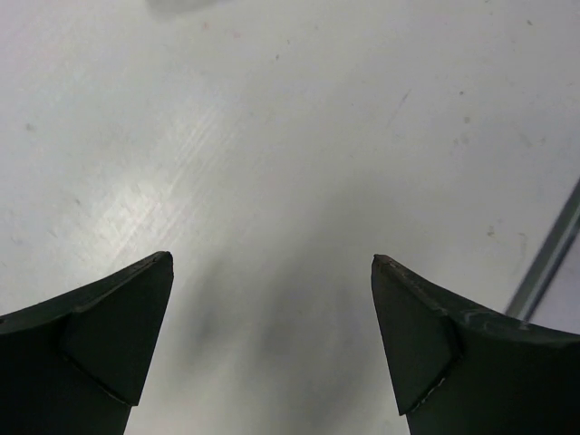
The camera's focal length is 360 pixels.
**What is the depth value of the spot at pixel (379, 91)?**
That's 257 mm.

**What is the depth value of the spot at pixel (507, 34)?**
That's 277 mm.

**What is the depth value of the spot at pixel (343, 159)?**
That's 250 mm.

**What is the depth value of the spot at pixel (537, 65)?**
That's 281 mm.

**What is the depth value of the spot at pixel (194, 178)?**
That's 232 mm.

**What is the depth value of the spot at pixel (307, 45)?**
That's 249 mm.

**The spot at pixel (217, 22) is how far from the camera?**
Approximately 239 mm.

**what is distance between the spot at pixel (217, 22) and the spot at pixel (194, 178)**
The distance is about 109 mm.

